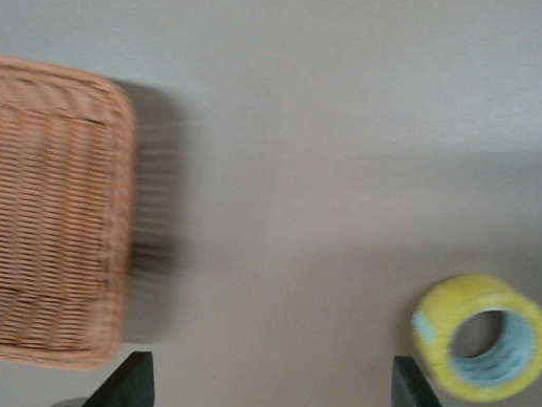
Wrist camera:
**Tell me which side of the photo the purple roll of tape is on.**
The right, but the tape is yellow.

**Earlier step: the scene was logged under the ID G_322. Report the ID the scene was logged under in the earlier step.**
The scene was logged under the ID G_322.

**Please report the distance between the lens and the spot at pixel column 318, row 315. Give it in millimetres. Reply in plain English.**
Roughly 398 mm.

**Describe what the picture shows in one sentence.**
A woven wicker basket and a yellow roll of tape lie on a plain grey surface, with dark gripper fingertips at the bottom edge.

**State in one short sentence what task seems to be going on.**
The gripper seems to be moving an item into or out of a container.

